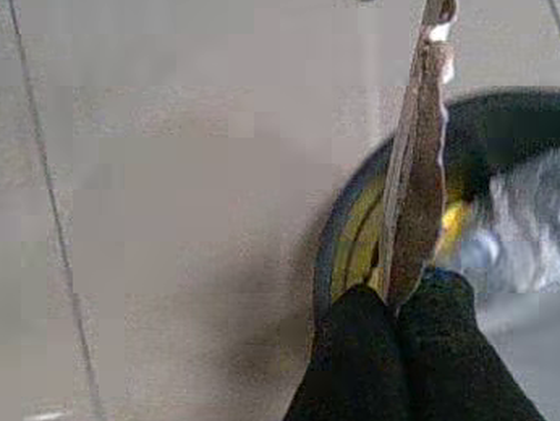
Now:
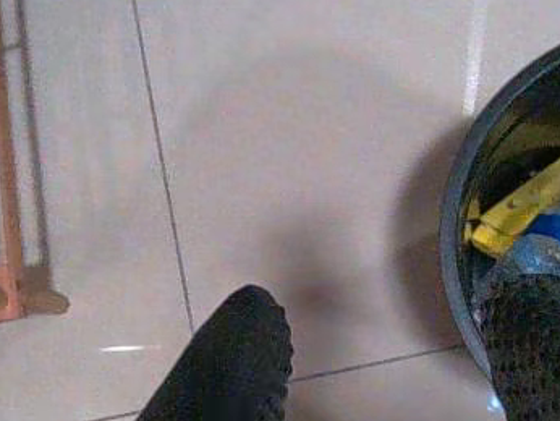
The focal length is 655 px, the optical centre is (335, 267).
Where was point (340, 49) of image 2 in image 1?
[235, 115]
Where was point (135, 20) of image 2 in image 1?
[28, 92]
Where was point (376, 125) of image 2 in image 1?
[273, 187]
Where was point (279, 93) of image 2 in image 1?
[176, 160]
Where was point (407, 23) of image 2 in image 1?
[298, 89]
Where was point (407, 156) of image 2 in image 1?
[304, 216]
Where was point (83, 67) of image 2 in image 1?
out of view
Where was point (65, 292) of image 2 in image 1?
out of view
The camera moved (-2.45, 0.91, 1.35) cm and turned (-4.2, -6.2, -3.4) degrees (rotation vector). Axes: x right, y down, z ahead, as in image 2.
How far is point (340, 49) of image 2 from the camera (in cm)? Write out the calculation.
Same point in image 1: (235, 115)
Lens distortion: small
Corrected for the turn = (235, 115) rotated by (4.2, 6.2, 3.4) degrees = (316, 62)
Disparity in x = 316 - 340 = -24 px
Pixels from centre = 316 - 335 = -19 px
Depth = (focal length * move right - pixels from centre * move ahead) / disparity = (655 * (-2.45) - (-19) * 1.35) / (-24) = (-1604.75 - (-25.65)) / (-24) = -1579.1 / (-24) = 65.8 cm
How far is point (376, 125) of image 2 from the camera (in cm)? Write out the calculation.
Same point in image 1: (273, 187)
Lens distortion: small
Corrected for the turn = (273, 187) rotated by (4.2, 6.2, 3.4) degrees = (350, 137)
Disparity in x = 350 - 376 = -26 px
Pixels from centre = 350 - 335 = 15 px
Depth = (focal length * move right - pixels from centre * move ahead) / disparity = (655 * (-2.45) - 15 * 1.35) / (-26) = (-1604.75 - 20.25) / (-26) = -1625 / (-26) = 62.5 cm
